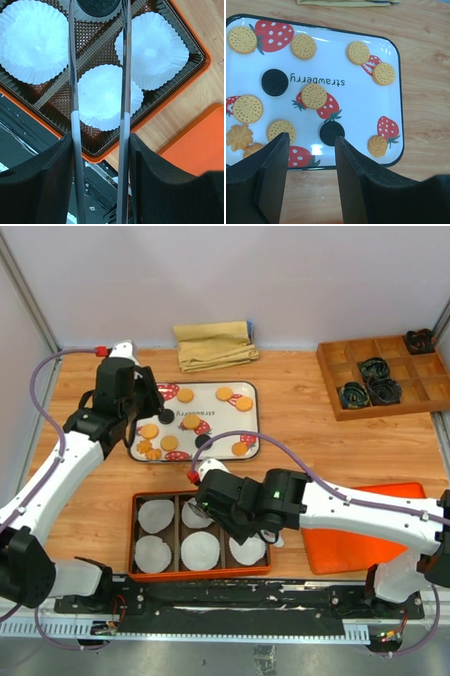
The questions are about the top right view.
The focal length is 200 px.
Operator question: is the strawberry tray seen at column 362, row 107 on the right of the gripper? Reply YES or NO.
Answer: YES
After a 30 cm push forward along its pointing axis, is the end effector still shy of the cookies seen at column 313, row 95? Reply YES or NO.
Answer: NO
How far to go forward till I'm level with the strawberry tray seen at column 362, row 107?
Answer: Roughly 18.6 cm ahead of the tips.
